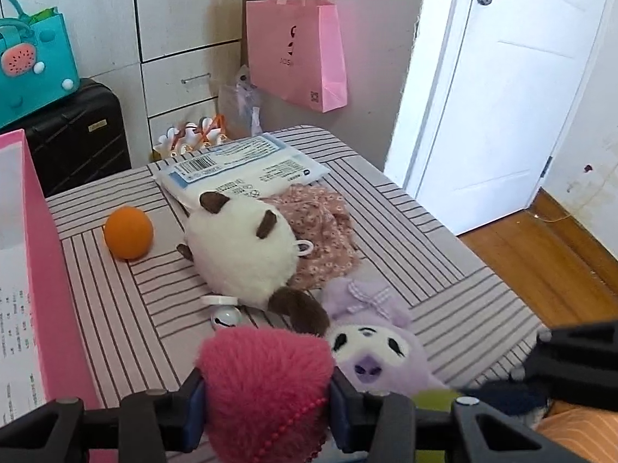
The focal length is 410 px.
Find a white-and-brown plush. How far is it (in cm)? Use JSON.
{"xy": [241, 248], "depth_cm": 25.5}
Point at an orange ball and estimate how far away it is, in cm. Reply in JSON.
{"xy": [126, 228], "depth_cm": 30.0}
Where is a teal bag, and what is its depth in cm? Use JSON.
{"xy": [14, 66], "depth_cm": 63.4}
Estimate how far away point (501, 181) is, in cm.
120.6
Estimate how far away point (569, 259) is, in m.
1.304
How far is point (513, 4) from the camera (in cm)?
65.4
